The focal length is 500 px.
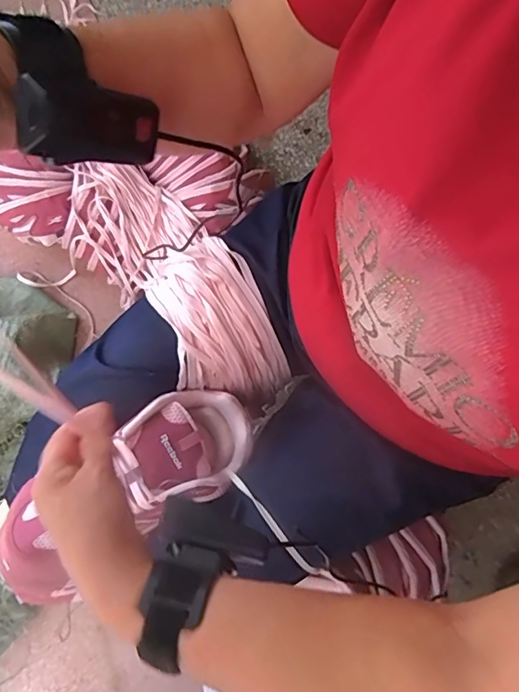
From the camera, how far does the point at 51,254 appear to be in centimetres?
95.5

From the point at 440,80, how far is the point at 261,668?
270 mm

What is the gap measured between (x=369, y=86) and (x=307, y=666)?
0.891 ft

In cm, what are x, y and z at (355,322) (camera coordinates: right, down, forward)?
(5.7, -1.4, 30.8)

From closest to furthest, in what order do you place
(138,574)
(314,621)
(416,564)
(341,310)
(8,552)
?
(314,621) < (138,574) < (341,310) < (8,552) < (416,564)

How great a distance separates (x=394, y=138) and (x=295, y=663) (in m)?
0.243

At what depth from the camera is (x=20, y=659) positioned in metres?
0.828

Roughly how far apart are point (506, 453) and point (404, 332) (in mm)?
74

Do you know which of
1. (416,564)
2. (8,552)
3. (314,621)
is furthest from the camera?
(416,564)

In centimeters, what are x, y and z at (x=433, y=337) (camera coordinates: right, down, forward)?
(8.1, -0.4, 24.5)

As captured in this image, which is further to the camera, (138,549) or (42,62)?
(138,549)

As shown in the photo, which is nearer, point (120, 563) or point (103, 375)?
point (120, 563)

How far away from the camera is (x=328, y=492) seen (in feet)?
1.544

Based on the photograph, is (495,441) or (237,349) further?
(237,349)

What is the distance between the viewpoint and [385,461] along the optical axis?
0.475m

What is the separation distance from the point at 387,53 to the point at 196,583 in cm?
28.1

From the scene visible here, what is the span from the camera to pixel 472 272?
21.8cm

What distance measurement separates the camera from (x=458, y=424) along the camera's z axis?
0.876 ft

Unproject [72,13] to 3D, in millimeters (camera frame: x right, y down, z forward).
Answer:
(-423, -752, 1081)

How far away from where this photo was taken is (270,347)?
0.514 meters

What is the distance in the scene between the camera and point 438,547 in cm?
63.3

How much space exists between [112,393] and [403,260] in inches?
13.37

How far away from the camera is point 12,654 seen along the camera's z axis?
82.8 centimetres
